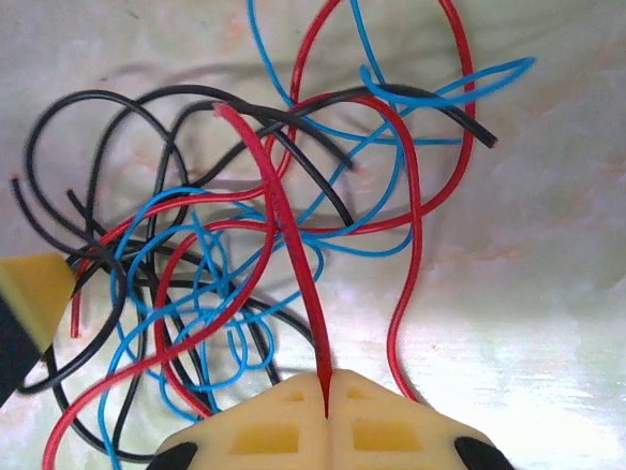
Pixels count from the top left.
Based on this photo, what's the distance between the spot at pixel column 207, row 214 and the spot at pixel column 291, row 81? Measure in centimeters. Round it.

About 6 centimeters apart.

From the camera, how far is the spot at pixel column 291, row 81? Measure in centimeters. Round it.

Roughly 16 centimeters.

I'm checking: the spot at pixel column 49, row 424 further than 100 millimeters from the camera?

yes

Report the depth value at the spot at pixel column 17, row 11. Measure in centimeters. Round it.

Looks like 20 centimeters.

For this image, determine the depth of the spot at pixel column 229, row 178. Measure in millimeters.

167 millimeters from the camera.

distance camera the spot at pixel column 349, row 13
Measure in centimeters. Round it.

The camera is 15 centimeters from the spot at pixel column 349, row 13.

